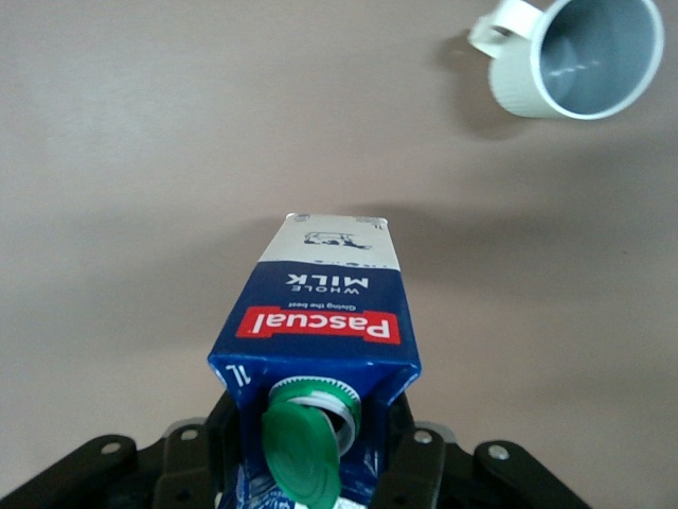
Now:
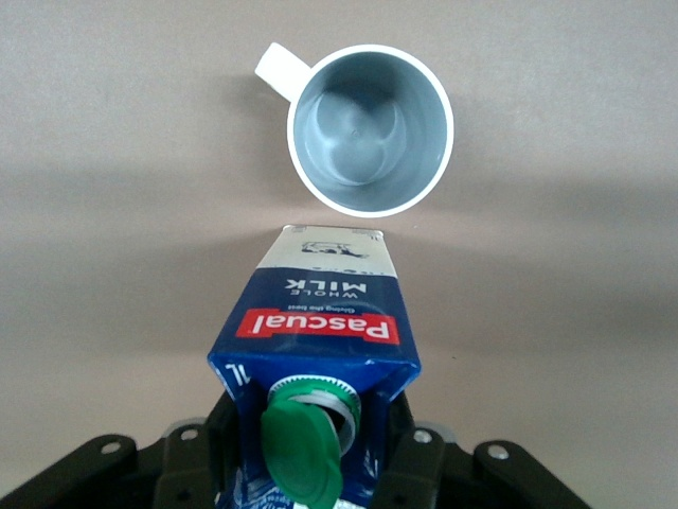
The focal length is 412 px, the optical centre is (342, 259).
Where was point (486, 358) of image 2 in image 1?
[653, 249]
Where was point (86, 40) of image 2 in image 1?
[318, 34]
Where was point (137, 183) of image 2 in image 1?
[358, 142]
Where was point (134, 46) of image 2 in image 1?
[353, 31]
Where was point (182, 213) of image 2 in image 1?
[394, 160]
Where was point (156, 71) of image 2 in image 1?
[371, 48]
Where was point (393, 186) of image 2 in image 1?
[583, 102]
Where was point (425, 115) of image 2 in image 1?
[616, 36]
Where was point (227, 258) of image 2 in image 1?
[431, 192]
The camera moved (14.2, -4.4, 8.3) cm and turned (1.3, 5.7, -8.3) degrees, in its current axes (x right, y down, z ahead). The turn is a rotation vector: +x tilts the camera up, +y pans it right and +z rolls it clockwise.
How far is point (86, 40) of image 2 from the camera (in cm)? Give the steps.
Match in image 1: (318, 34)
Lens distortion: small
Corrected for the turn = (318, 34) rotated by (-1.3, -5.7, 8.3) degrees = (309, 40)
Parallax in x = 309 − 86 = 223 px
Pixels from centre = 309 − 342 = -33 px
Depth = (focal length × move right − pixels from centre × move ahead) ÷ parallax = (412 × 14.2 − (-33) × 8.3) ÷ 223 = (5850.4 − (-273.9)) ÷ 223 = 6124.3 ÷ 223 = 27.5 cm
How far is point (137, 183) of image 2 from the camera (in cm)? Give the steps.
Match in image 1: (358, 142)
Lens distortion: small
Corrected for the turn = (358, 142) rotated by (-1.3, -5.7, 8.3) degrees = (333, 153)
Parallax in x = 333 − 137 = 196 px
Pixels from centre = 333 − 342 = -9 px
Depth = (focal length × move right − pixels from centre × move ahead) ÷ parallax = (412 × 14.2 − (-9) × 8.3) ÷ 196 = (5850.4 − (-74.7)) ÷ 196 = 5925.1 ÷ 196 = 30.2 cm
